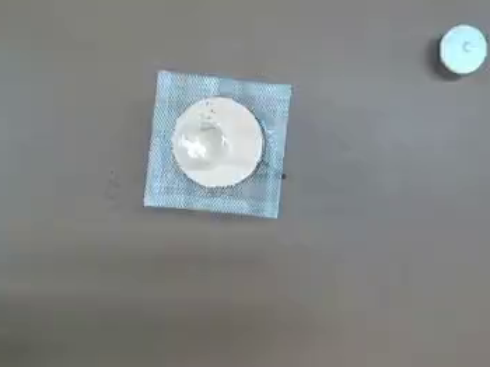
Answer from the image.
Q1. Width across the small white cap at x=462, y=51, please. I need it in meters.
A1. Probably around 0.054 m.

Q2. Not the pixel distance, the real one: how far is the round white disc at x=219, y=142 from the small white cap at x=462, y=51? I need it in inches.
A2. About 11.6 in apart.

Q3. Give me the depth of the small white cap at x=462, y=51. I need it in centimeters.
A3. Estimated at 59.6 cm.

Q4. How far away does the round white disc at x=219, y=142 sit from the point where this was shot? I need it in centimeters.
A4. It's 50.1 cm away.

